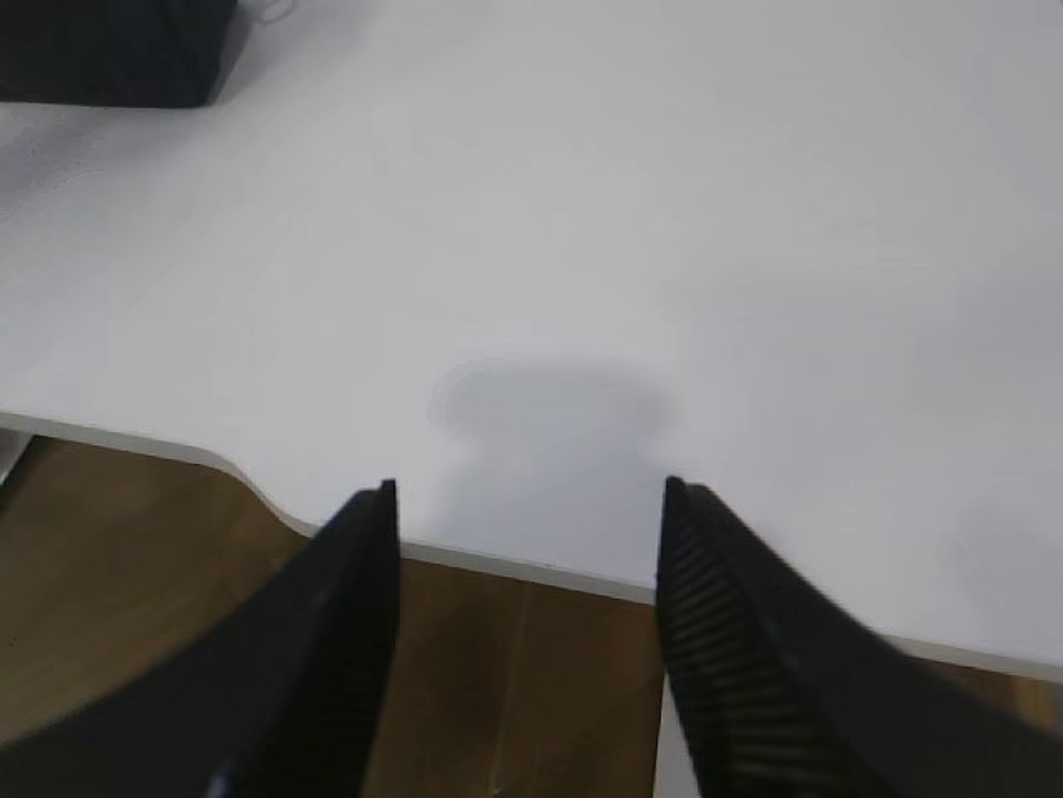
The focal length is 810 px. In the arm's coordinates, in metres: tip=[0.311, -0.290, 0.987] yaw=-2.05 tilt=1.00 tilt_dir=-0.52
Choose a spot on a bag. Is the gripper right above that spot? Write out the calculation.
Bag: pixel (115, 52)
Where the gripper would land: (483, 746)
Gap right in the picture: about -0.208 m
Gap up in the picture: about 0.349 m
Picture right, in the arm's axes = (cos(yaw), sin(yaw)) = (cos(-2.05), sin(-2.05)) = (-0.461, -0.887)
Picture up, in the arm's axes = (-sin(yaw), cos(yaw)) = (0.887, -0.461)
Move = gap right * picture right + gap up * picture up = -0.208 * (-0.461, -0.887) + 0.349 * (0.887, -0.461) = (0.405, 0.024) m
New position = tip + move = (0.311, -0.290) + (0.405, 0.024) = (0.716, -0.266) m
Distance to move = sqrt(0.405^2 + 0.024^2) = 0.406 m
Lined up (within 0.02 m)? 0.406 >= 0.02, so no
